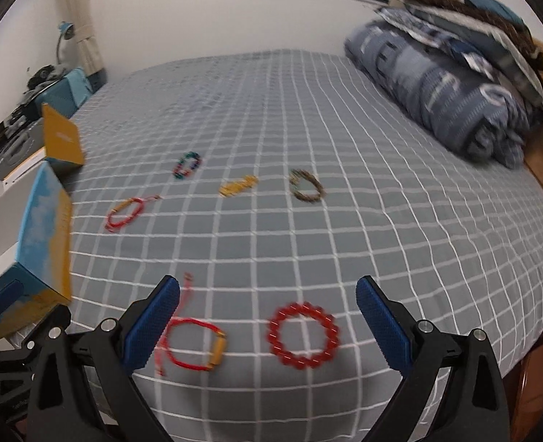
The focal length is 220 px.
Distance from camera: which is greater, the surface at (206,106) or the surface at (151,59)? The surface at (151,59)
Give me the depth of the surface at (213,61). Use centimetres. 87 cm
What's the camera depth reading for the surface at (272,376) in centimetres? 17 cm
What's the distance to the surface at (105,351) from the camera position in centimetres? 5 cm
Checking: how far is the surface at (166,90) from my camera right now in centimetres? 74 cm
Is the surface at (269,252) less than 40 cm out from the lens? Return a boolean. True
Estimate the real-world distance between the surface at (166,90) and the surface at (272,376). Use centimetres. 99 cm
